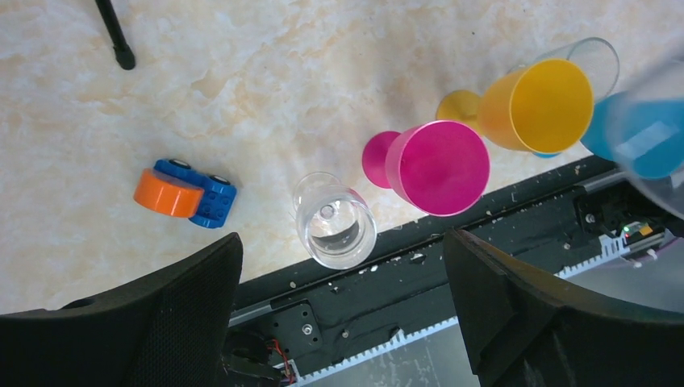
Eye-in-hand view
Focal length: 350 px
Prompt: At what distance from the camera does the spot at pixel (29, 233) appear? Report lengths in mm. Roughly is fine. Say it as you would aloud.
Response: three hundred ninety-nine millimetres

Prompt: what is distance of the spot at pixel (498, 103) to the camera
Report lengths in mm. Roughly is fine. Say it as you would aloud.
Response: three hundred eighteen millimetres

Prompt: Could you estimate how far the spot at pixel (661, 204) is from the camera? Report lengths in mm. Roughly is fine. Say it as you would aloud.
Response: four hundred fifty-seven millimetres

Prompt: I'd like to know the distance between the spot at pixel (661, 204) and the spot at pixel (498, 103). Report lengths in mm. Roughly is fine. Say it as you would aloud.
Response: three hundred twenty-six millimetres

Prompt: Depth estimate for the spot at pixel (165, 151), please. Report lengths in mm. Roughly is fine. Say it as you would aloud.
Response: four hundred eleven millimetres

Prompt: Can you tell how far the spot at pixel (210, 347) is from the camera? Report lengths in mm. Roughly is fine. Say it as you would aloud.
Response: one hundred eleven millimetres

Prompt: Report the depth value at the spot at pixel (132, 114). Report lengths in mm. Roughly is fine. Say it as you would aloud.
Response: four hundred millimetres

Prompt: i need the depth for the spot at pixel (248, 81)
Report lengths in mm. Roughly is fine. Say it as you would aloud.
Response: four hundred fifteen millimetres

